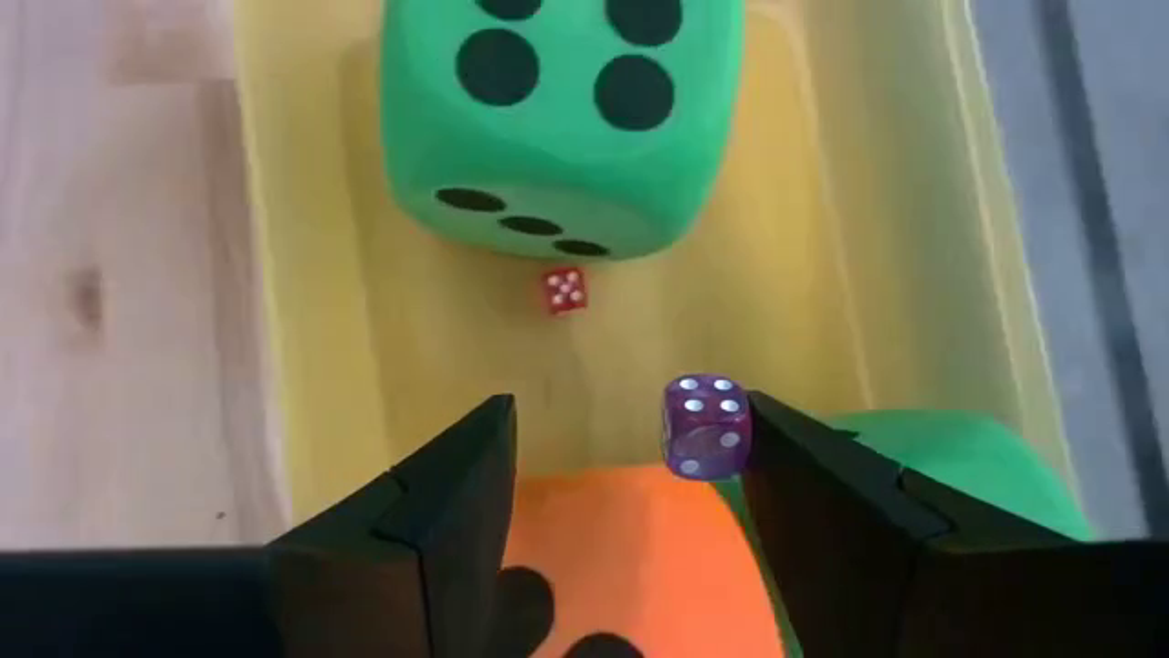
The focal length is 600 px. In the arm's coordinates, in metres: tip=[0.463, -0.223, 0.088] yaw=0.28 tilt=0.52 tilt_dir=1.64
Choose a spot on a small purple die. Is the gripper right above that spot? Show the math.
Small purple die: pixel (704, 424)
Going straight down, the gripper lands at: (641, 429)
Error right in the image ≈ 0.007 m
Error up in the image ≈ 0.001 m
Image right, in the arm's axes = (cos(yaw), sin(yaw)) = (cos(0.28), sin(0.28)) = (0.961, 0.276)
Image up, in the arm's axes = (-sin(yaw), cos(yaw)) = (-0.276, 0.961)
Move = error right · image right + error up · image up = 0.007 · (0.961, 0.276) + 0.001 · (-0.276, 0.961) = (0.006, 0.003) m
Target = tip + move = (0.463, -0.223) + (0.006, 0.003) = (0.469, -0.220) m
Distance to move = √(0.006² + 0.003²) = 0.007 m
Lined up (within 0.02 m)? 0.007 < 0.02, so yes
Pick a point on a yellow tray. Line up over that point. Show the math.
Yellow tray: pixel (274, 313)
Going straight down, the gripper lands at: (641, 429)
Error right in the image ≈ -0.098 m
Error up in the image ≈ 0.035 m
Image right, in the arm's axes = (cos(yaw), sin(yaw)) = (cos(0.28), sin(0.28)) = (0.961, 0.276)
Image up, in the arm's axes = (-sin(yaw), cos(yaw)) = (-0.276, 0.961)
Move = error right · image right + error up · image up = -0.098 · (0.961, 0.276) + 0.035 · (-0.276, 0.961) = (-0.104, 0.007) m
Target = tip + move = (0.463, -0.223) + (-0.104, 0.007) = (0.359, -0.216) m
Distance to move = √((-0.104)² + 0.007²) = 0.104 m
Lined up to begin with (within 0.02 m)? 0.104 ≥ 0.02, so no
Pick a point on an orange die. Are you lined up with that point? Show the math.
Orange die: pixel (629, 567)
Going straight down, the gripper lands at: (641, 429)
Error right in the image ≈ 0.000 m
Error up in the image ≈ -0.026 m
Image right, in the arm's axes = (cos(yaw), sin(yaw)) = (cos(0.28), sin(0.28)) = (0.961, 0.276)
Image up, in the arm's axes = (-sin(yaw), cos(yaw)) = (-0.276, 0.961)
Move = error right · image right + error up · image up = 0.000 · (0.961, 0.276) + (-0.026) · (-0.276, 0.961) = (0.007, -0.025) m
Target = tip + move = (0.463, -0.223) + (0.007, -0.025) = (0.470, -0.248) m
Distance to move = √(0.007² + (-0.025)²) = 0.026 m
Lined up (within 0.02 m)? 0.026 ≥ 0.02, so no
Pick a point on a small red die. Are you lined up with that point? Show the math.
Small red die: pixel (565, 289)
Going straight down, the gripper lands at: (641, 429)
Error right in the image ≈ -0.006 m
Error up in the image ≈ 0.043 m
Image right, in the arm's axes = (cos(yaw), sin(yaw)) = (cos(0.28), sin(0.28)) = (0.961, 0.276)
Image up, in the arm's axes = (-sin(yaw), cos(yaw)) = (-0.276, 0.961)
Move = error right · image right + error up · image up = -0.006 · (0.961, 0.276) + 0.043 · (-0.276, 0.961) = (-0.018, 0.040) m
Target = tip + move = (0.463, -0.223) + (-0.018, 0.040) = (0.445, -0.183) m
Distance to move = √((-0.018)² + 0.040²) = 0.044 m
Lined up (within 0.02 m)? 0.044 ≥ 0.02, so no
